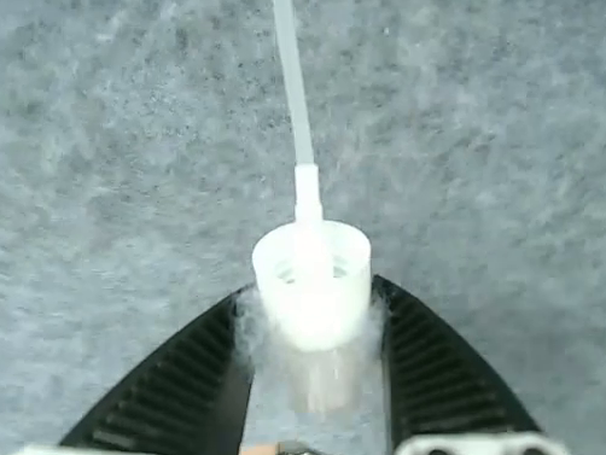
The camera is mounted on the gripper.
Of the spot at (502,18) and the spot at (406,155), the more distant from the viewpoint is the spot at (406,155).
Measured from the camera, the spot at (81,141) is 14.7 cm away.
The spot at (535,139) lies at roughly 13.8 cm from the camera.
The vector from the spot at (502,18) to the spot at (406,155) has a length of 3.9 cm.
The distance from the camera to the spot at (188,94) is 13.6 cm.
